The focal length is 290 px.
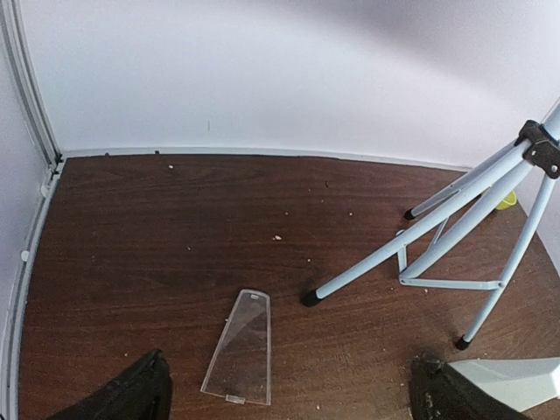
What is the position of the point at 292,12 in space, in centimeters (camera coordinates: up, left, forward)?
(29.3, -0.7, 34.9)

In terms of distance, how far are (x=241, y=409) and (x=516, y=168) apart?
37.7cm

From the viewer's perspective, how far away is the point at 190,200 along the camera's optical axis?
43.0 centimetres

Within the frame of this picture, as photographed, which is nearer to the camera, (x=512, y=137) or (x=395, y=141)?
(x=395, y=141)

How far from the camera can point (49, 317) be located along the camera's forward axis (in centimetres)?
27.3

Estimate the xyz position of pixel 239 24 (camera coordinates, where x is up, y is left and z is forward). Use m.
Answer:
(0.273, 0.068, 0.349)

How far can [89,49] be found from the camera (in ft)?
1.026

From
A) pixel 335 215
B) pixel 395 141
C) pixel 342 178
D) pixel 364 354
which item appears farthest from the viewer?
pixel 395 141

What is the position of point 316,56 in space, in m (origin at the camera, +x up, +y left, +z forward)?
(0.254, -0.044, 0.413)

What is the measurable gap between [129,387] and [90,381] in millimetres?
289

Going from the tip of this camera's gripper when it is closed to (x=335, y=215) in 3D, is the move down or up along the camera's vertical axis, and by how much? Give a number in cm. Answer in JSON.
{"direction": "up", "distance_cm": 5.8}

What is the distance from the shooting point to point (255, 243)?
1.354 ft

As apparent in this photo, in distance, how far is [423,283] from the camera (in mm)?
368

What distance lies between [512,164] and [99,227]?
49.6cm

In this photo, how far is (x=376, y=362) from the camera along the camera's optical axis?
34.5 centimetres

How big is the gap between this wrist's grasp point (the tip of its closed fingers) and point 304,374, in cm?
26.3

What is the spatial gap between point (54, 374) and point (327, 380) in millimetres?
331

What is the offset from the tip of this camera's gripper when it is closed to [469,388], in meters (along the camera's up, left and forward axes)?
(0.006, -0.049, -0.031)

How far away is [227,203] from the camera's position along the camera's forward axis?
1.451ft

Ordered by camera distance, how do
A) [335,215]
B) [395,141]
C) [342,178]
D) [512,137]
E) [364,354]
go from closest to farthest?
[364,354]
[335,215]
[342,178]
[395,141]
[512,137]

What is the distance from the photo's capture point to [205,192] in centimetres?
44.6

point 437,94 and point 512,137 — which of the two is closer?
point 437,94

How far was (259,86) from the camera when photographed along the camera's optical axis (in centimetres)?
43.9

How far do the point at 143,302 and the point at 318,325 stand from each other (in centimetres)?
22.4

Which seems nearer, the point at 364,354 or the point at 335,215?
the point at 364,354

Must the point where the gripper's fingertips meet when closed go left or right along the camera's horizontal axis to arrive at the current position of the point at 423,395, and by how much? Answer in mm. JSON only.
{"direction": "right", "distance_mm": 45}

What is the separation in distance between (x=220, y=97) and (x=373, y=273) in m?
0.366
